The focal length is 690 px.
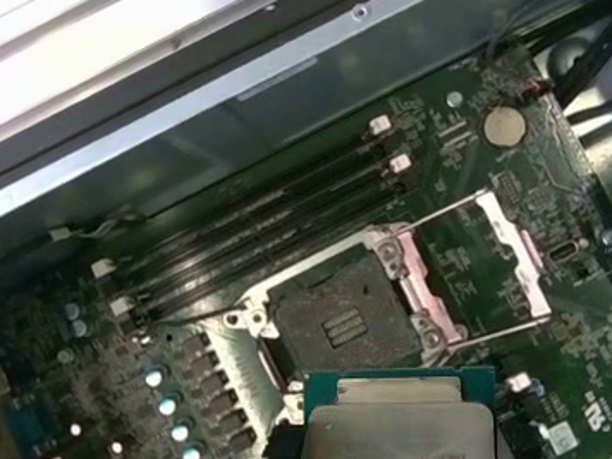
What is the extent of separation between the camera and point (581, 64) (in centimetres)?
33.1

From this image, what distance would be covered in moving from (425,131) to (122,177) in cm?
14.5

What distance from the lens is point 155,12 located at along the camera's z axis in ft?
1.208

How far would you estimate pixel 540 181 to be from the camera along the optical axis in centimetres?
32.4

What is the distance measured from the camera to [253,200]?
1.102ft

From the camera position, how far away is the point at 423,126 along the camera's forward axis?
0.331 meters

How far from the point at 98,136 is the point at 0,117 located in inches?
8.41

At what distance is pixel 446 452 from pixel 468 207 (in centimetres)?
18.9

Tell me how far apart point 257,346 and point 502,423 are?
192 mm

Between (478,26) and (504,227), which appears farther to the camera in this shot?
(504,227)

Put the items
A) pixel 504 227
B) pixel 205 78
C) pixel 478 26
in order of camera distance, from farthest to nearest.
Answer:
pixel 504 227 > pixel 478 26 > pixel 205 78

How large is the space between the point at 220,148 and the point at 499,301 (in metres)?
0.150

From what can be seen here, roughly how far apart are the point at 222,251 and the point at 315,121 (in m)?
0.078

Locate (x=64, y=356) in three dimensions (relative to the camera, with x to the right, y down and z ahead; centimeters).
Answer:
(-11.7, 6.1, 34.5)

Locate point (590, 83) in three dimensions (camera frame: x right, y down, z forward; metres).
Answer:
(0.147, -0.075, 0.339)

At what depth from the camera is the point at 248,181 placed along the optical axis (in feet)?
1.108

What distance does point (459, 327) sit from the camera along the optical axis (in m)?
0.326

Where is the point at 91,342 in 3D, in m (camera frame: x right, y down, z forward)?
(-0.104, 0.055, 0.346)

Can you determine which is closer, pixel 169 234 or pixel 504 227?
pixel 504 227

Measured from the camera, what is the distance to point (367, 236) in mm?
330

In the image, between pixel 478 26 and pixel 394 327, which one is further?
pixel 394 327

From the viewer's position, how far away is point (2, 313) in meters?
0.350

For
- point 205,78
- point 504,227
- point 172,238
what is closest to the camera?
point 205,78
